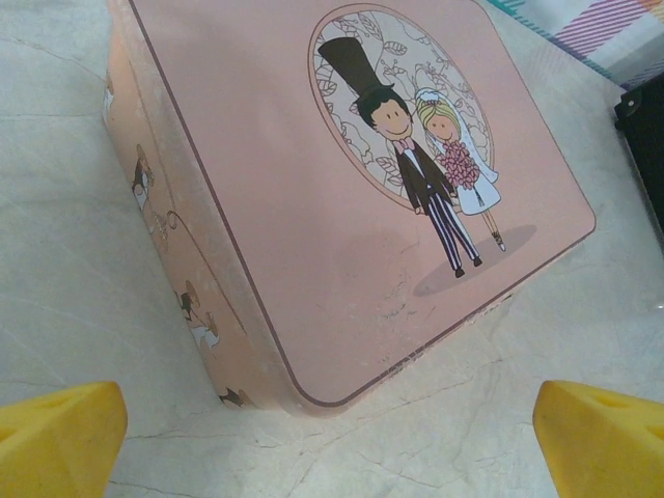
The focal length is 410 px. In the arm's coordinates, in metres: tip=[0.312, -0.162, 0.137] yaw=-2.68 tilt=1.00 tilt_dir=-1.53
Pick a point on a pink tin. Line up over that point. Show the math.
Pink tin: at (311, 208)
Going straight down, the gripper lands at: (191, 420)
Gap right in the picture: about 0.011 m
Gap up in the picture: about 0.070 m
Picture right, in the arm's axes = (cos(yaw), sin(yaw)) = (cos(-2.68), sin(-2.68)) = (-0.895, -0.445)
Picture up, in the arm's axes = (-sin(yaw), cos(yaw)) = (0.445, -0.895)
Move = gap right * picture right + gap up * picture up = 0.011 * (-0.895, -0.445) + 0.070 * (0.445, -0.895) = (0.021, -0.068) m
Target = tip + move = (0.312, -0.162) + (0.021, -0.068) = (0.333, -0.230) m
Length of the move = sqrt(0.021^2 + (-0.068)^2) = 0.071 m
Already lined up (within 0.02 m)? 0.071 >= 0.02, so no
